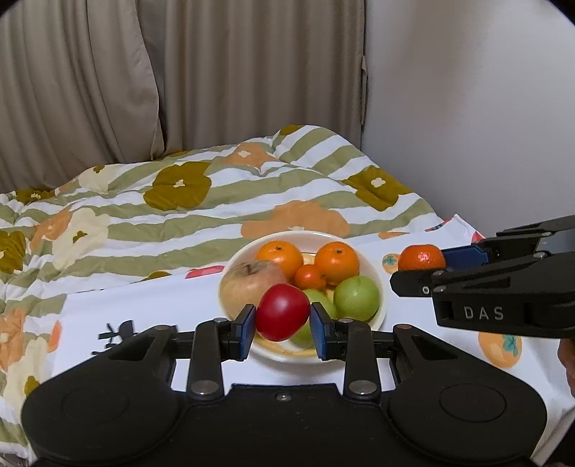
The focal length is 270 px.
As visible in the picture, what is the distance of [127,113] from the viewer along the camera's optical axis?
867 mm

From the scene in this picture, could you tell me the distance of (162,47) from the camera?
0.799m

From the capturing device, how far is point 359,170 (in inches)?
36.74

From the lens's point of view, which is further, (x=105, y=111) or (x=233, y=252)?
(x=105, y=111)

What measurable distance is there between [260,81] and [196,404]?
132.5cm

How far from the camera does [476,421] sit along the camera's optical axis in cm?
3.9

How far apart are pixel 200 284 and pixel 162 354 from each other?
0.923ft

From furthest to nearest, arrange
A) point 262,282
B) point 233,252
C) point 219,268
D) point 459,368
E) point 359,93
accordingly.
point 359,93 → point 233,252 → point 219,268 → point 262,282 → point 459,368

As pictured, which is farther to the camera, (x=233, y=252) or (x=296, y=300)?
(x=233, y=252)

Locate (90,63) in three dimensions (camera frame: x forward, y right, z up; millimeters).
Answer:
(700, -825, 794)

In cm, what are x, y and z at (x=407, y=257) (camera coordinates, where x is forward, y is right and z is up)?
(17.2, 8.6, -0.5)

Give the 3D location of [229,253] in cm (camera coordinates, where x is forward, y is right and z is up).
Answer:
(64.0, -13.1, -1.0)

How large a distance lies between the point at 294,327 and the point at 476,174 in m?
0.927

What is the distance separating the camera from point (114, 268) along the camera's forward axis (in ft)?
2.030

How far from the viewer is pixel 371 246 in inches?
15.90

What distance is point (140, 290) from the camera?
1.110 feet

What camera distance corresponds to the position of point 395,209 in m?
0.746

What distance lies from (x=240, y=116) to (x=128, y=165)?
1.867 ft

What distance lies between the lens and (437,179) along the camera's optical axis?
91.7 cm

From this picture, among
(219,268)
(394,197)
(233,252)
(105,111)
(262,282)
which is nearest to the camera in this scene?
(262,282)

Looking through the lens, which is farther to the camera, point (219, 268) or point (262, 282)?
point (219, 268)

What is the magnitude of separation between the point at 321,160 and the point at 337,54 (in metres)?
0.638

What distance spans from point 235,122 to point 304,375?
3.986 feet
